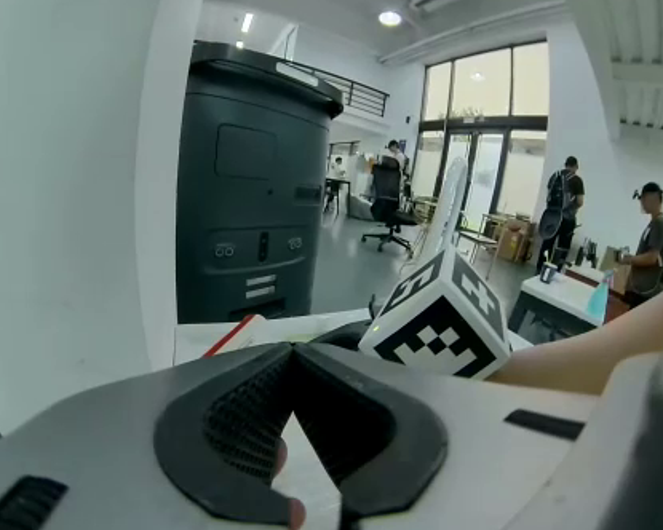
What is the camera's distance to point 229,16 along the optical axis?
10.324 ft

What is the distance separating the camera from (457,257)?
0.168 meters

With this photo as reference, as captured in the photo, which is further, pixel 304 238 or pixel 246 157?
pixel 304 238

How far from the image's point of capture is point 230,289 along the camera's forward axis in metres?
0.629

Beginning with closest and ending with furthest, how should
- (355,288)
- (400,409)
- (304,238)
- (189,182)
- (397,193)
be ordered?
(400,409), (189,182), (304,238), (355,288), (397,193)

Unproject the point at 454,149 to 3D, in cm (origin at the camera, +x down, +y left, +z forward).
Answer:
(-255.5, -293.4, 501.8)

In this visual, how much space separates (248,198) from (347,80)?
6128 mm

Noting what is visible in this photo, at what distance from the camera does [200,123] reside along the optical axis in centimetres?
41.3

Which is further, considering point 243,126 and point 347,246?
point 347,246

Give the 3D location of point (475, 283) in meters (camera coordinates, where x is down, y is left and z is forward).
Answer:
(0.014, -0.098, 0.159)

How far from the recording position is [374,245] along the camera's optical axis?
3.104 m

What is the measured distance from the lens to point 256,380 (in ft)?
0.269

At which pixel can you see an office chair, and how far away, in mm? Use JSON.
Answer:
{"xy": [389, 205], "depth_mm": 2761}

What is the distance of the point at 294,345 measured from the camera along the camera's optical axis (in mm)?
104

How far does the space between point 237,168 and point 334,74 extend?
5.980m

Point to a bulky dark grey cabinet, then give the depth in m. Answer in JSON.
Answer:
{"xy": [248, 197], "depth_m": 0.561}

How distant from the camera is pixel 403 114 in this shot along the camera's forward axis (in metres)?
5.625

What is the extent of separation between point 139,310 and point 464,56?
715.4 centimetres

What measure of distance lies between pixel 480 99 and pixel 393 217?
4.186 m
